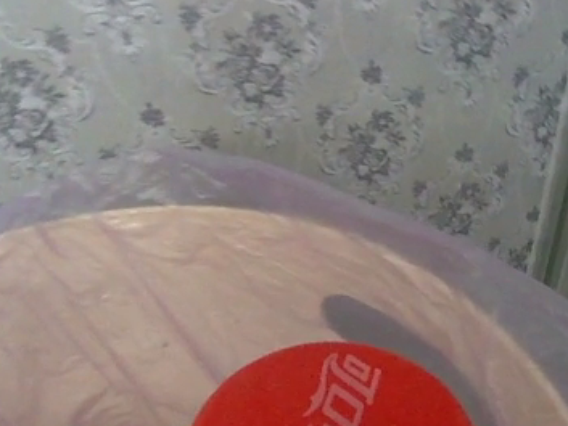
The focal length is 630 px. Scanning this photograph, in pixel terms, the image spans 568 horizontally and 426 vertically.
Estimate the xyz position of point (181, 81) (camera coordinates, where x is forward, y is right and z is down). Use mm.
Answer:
(319, -50, -64)

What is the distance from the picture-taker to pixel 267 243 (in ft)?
0.72

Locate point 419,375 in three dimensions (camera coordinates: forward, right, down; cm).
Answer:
(7.0, 1.6, 1.9)

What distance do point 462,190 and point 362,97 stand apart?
103 millimetres

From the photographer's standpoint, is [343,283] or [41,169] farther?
[41,169]

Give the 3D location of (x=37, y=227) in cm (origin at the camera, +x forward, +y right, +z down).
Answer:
(23.6, -9.0, 0.6)

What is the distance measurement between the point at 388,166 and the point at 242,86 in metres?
0.10

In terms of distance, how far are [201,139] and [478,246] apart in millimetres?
214

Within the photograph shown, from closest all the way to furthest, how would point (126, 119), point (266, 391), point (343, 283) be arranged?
point (266, 391) → point (343, 283) → point (126, 119)

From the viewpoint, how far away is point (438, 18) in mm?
325

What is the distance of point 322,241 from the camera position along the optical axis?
0.21 meters

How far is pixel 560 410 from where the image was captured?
0.471ft

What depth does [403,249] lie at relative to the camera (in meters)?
0.19

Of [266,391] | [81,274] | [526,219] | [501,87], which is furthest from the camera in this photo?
[526,219]

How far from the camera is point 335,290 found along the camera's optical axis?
8.51 inches

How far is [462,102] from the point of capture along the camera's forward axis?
36.0 cm

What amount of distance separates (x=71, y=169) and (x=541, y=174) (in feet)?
0.95

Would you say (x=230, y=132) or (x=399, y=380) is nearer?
(x=399, y=380)

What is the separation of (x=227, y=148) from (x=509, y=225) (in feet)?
0.68

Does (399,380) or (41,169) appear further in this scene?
(41,169)

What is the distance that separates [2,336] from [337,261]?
0.14m

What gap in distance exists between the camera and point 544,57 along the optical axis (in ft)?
1.16

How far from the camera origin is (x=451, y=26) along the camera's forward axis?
0.33 meters
